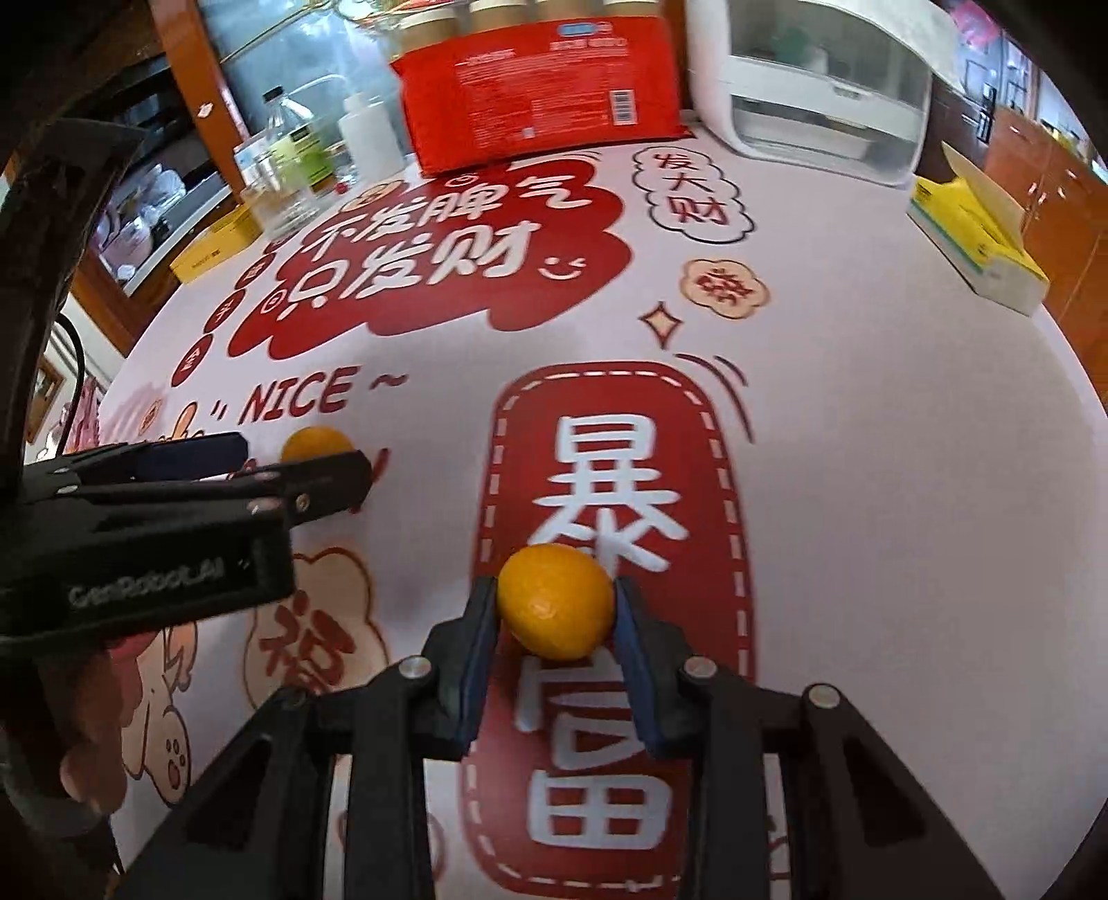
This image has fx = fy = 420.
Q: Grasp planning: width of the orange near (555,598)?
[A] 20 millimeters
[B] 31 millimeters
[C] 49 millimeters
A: [B] 31 millimeters
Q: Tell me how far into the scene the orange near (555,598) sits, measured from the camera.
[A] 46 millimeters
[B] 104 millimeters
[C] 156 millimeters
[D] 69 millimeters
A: [B] 104 millimeters
